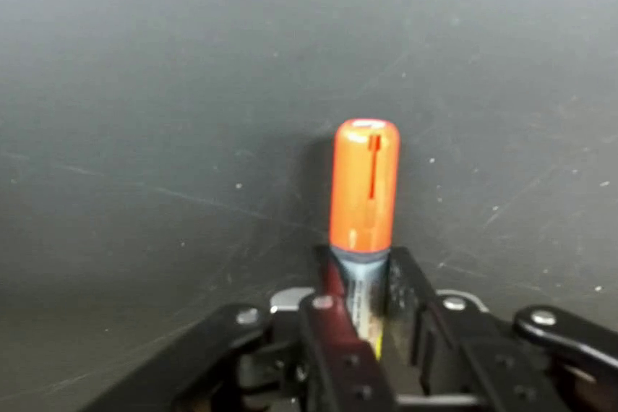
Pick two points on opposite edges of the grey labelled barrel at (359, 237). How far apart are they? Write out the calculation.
Actual span ~ 1.9 cm
Opposite edges: (329, 236), (391, 239)
Span in pixels = sqrt((391 - 329)**2 + (239 - 236)**2) = 62 px
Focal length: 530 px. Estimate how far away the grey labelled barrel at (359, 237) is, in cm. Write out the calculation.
Distance from the camera = focal length * actual span / span in pixels = 530 * 1.9 / 62 = 16.2 cm
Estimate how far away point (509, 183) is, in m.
0.18
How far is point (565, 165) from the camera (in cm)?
17.8
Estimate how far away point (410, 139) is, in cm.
17.4
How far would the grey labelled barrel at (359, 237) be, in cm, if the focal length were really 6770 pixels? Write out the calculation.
Distance from the camera = focal length * actual span / span in pixels = 6770 * 1.9 / 62 = 207.5 cm
